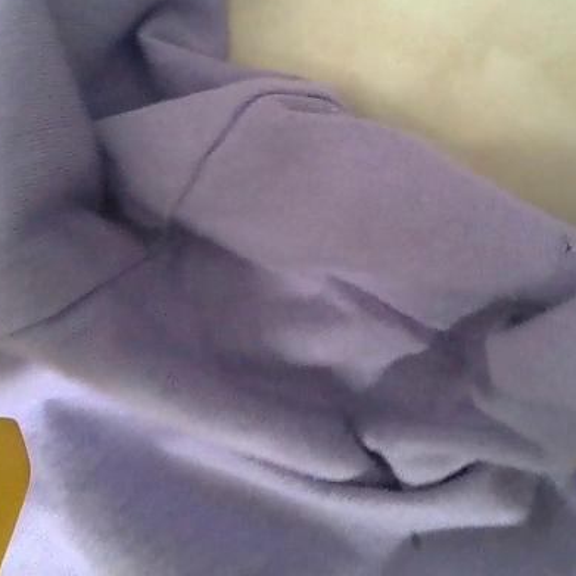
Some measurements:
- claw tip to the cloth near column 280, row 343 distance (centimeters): 2
